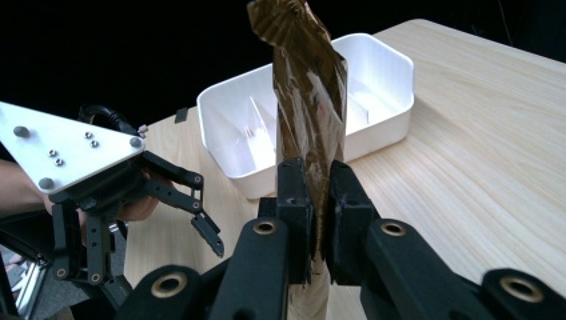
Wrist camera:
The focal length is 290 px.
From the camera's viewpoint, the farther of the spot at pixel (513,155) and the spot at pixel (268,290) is the spot at pixel (513,155).
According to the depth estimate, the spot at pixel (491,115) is 0.343 m from the camera.
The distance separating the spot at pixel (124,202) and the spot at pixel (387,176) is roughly 0.257 m.
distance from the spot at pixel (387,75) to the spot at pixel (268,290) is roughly 0.353 m
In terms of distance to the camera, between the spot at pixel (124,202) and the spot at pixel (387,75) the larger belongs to the spot at pixel (387,75).
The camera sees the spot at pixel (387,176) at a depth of 0.317 m.
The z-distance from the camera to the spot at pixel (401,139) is 0.341 m.
